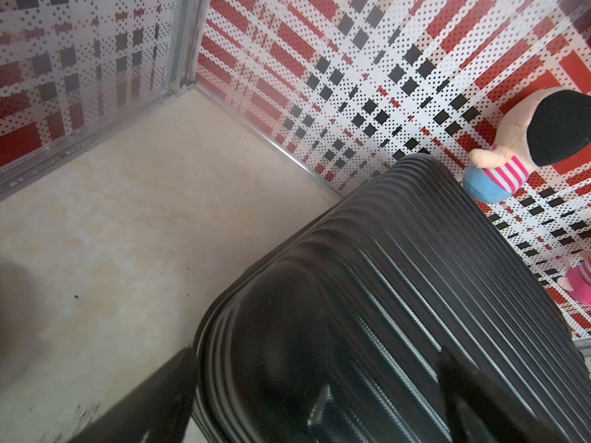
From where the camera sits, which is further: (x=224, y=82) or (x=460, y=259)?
(x=224, y=82)

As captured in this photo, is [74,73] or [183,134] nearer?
[74,73]

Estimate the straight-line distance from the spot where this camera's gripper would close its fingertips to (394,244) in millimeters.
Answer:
125

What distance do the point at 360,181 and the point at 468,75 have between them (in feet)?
0.879

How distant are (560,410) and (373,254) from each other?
0.235 metres

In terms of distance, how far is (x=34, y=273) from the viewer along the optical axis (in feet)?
0.858

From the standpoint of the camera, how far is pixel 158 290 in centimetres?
30.3

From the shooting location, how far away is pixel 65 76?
12.91 inches

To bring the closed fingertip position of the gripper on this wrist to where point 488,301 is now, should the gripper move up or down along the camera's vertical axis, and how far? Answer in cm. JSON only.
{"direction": "down", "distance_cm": 2.3}

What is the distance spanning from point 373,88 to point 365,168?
161mm

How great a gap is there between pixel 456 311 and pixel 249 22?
0.496 meters

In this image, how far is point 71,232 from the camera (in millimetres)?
292

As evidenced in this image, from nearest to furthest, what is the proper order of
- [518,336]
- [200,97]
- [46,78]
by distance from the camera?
1. [518,336]
2. [46,78]
3. [200,97]

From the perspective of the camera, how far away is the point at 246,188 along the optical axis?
439 mm

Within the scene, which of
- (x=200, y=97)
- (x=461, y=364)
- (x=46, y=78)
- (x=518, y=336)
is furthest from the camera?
(x=200, y=97)

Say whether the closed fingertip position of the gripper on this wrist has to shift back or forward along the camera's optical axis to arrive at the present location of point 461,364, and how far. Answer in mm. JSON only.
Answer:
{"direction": "back", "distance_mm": 19}

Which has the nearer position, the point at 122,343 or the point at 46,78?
the point at 122,343

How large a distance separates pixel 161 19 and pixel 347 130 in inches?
13.82

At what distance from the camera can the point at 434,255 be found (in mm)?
215

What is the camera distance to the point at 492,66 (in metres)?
0.349

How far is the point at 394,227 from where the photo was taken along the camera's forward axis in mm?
204

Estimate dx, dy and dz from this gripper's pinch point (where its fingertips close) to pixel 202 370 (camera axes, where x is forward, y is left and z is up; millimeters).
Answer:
(54, 61, -31)

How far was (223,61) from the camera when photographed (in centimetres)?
48.5

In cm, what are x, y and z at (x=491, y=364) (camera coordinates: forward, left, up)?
(18.8, -15.7, -10.7)

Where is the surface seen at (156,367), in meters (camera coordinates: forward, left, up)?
(0.269, 0.141, -0.140)

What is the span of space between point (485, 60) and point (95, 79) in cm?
56.3

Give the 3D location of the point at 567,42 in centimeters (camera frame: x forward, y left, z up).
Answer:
(30.2, -36.7, 22.6)
